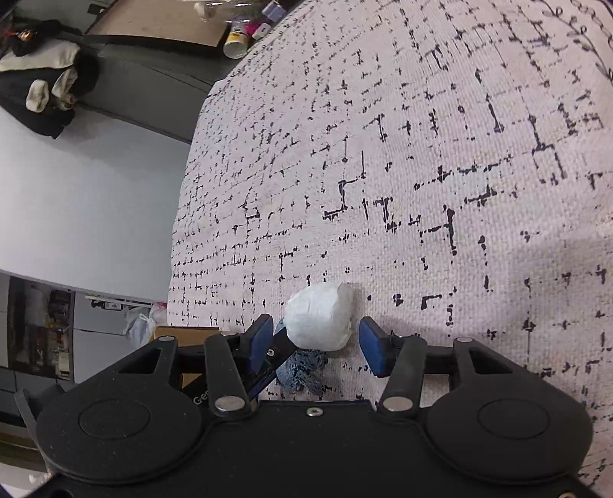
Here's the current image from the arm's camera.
Query: I'd like the distance from the camera to pixel (277, 456). Use centimetres. Leave out the unit.
Result: 4.2
Query: Could you estimate how far pixel (203, 58) is from the camera? Use centimetres. Leave out the unit.
Result: 57.1
Query: Find the distance between pixel (461, 40) and the camera. Use centimetres. Leave out the unit.
Result: 13.9
Query: Find the distance between pixel (265, 324) and the camera. Use centimetres. Leave out the unit.
Result: 12.7
Query: Does the camera see pixel (539, 295) from a shorter distance than pixel (353, 17)? (Y/N)
Result: Y.
Query: In the actual world, pixel (265, 324) is how far from pixel (203, 58)? Use centimetres. Leave out the unit.
Result: 74.2
Query: does the camera sit more than 87 cm from pixel (215, 180)
(Y/N)
Result: N.
Query: I need the actual distance from pixel (461, 40) to pixel (215, 180), not the on-screen one. Use centimetres. Leave out the unit.
Result: 36.4
